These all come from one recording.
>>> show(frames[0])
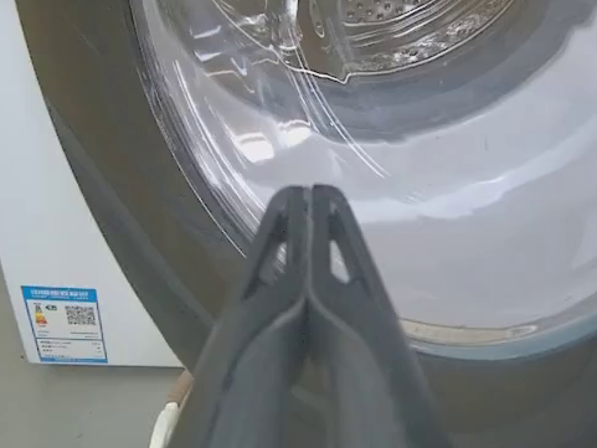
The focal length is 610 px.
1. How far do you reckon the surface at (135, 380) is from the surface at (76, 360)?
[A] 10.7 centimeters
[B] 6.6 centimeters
B
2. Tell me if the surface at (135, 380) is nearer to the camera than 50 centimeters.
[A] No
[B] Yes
A
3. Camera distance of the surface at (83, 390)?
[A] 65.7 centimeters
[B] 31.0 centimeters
A
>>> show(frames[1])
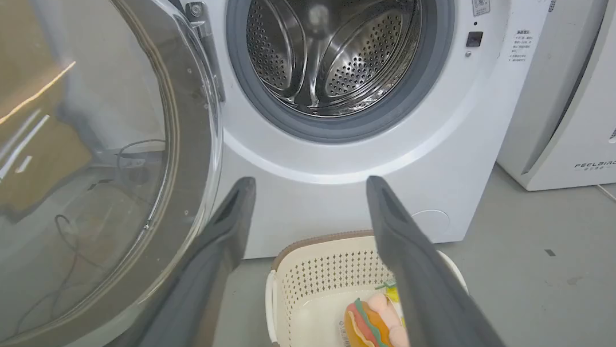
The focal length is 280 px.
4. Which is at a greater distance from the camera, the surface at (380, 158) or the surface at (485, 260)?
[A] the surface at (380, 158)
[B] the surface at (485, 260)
B
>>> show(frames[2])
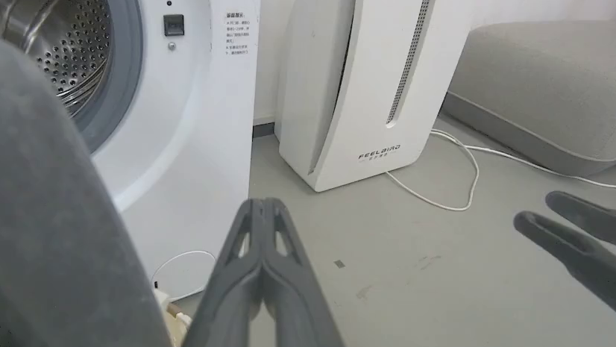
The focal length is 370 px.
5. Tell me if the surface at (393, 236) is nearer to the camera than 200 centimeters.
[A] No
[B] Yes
B
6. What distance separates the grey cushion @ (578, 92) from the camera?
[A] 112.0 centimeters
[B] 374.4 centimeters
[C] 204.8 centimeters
A
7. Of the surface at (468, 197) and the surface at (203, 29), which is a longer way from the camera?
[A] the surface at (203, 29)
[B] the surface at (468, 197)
B
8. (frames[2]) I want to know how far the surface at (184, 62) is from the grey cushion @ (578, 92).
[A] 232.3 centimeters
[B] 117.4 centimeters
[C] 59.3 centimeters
B
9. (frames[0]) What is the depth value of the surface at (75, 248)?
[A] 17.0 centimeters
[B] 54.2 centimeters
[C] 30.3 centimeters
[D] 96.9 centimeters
B
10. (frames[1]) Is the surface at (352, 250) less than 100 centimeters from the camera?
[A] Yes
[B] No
A
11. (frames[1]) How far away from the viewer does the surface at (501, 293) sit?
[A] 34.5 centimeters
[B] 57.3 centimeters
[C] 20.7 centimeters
B
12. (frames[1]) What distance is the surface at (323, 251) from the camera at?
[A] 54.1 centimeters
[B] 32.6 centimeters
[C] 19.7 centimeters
A
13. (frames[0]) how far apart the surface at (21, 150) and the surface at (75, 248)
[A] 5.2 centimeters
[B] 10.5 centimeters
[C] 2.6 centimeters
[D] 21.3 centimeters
B
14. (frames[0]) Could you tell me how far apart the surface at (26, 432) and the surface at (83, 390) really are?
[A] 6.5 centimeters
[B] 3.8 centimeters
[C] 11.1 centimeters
A
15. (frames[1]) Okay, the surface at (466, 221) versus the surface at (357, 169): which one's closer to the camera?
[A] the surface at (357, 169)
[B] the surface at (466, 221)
A
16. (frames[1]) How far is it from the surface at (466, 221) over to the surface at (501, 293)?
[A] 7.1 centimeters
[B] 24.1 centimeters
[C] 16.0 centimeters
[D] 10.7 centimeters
C
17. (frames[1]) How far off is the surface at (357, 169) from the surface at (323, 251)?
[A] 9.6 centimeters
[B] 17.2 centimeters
B
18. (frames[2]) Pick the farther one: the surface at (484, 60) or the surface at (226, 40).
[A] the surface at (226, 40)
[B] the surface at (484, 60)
B
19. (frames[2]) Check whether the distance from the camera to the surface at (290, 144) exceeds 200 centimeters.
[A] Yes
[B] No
B
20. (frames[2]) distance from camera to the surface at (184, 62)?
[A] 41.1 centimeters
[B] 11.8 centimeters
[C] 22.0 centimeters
A
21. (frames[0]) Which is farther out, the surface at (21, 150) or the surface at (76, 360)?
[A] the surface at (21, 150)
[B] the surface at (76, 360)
B
